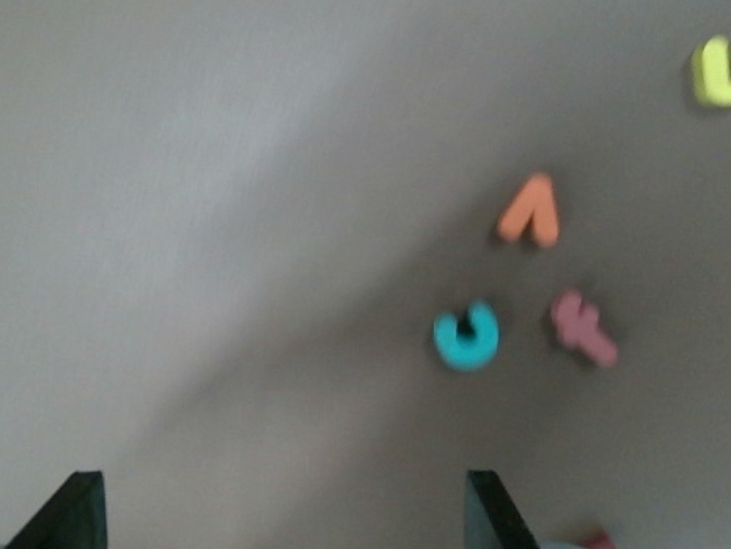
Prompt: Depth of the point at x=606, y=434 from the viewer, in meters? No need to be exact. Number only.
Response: 0.27

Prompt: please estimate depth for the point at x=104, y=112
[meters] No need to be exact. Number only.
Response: 0.23

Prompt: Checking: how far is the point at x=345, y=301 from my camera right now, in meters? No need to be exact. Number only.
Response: 0.25

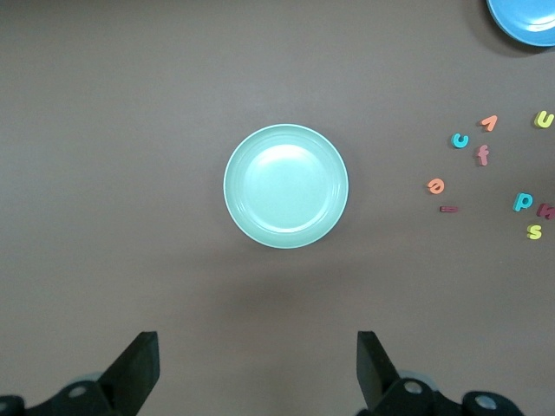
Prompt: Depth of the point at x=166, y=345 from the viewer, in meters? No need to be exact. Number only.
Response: 0.59

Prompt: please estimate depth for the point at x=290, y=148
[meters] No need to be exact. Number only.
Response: 0.54

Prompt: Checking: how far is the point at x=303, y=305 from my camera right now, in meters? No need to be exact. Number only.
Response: 0.59

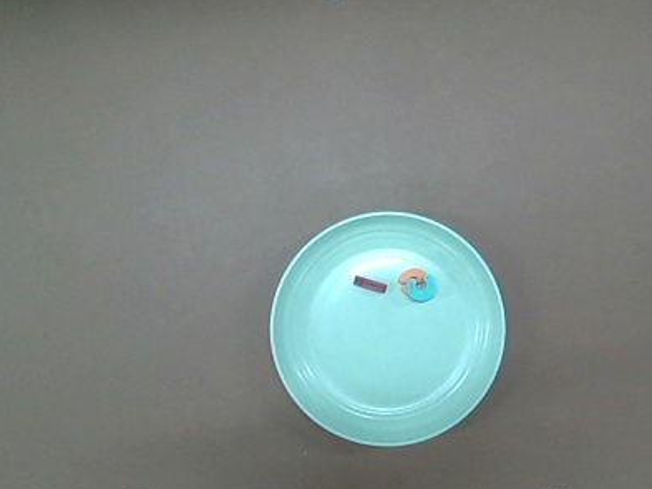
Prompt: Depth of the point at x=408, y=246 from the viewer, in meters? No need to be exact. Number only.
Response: 0.56

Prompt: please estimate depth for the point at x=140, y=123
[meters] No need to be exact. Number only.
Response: 0.58

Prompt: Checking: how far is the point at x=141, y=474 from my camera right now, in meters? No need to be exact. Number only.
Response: 0.56

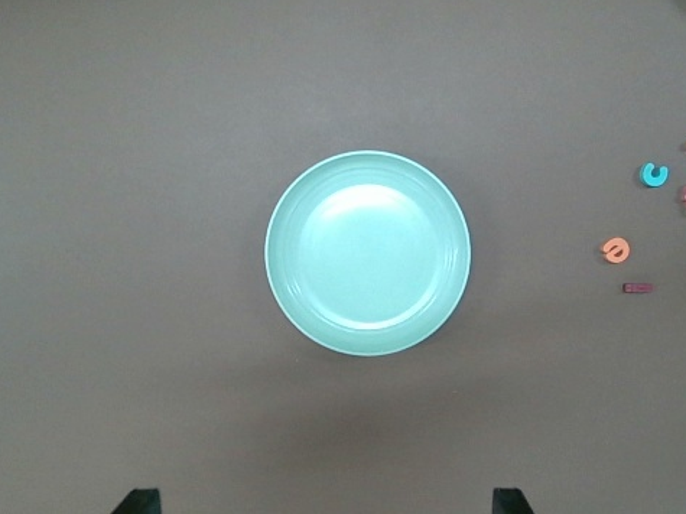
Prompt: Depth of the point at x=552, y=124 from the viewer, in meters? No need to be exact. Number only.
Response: 0.55

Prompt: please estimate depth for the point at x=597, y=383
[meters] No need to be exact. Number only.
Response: 0.57

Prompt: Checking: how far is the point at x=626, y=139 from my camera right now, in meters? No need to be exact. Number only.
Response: 0.55

